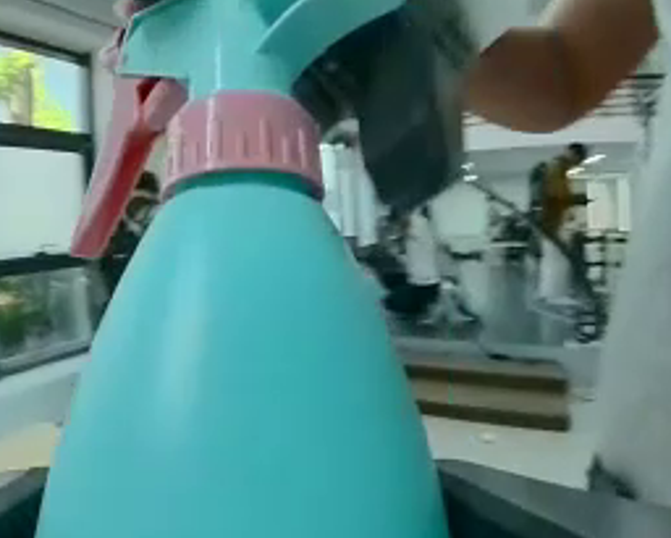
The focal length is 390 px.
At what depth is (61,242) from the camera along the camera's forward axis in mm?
2300

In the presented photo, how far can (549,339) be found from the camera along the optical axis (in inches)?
119.67

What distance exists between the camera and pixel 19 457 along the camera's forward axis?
542mm

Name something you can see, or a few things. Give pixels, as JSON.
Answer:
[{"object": "pink collar", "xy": [242, 140]}]

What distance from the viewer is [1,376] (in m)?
1.826

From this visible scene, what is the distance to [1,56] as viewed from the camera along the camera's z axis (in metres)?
1.770

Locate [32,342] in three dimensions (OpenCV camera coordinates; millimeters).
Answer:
(-1981, 502, 2103)

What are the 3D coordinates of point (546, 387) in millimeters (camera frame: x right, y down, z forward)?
(1352, 722, 2442)

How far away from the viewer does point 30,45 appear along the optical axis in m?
1.930

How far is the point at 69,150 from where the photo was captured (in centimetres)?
232.6

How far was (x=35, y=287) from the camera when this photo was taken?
6.950 ft
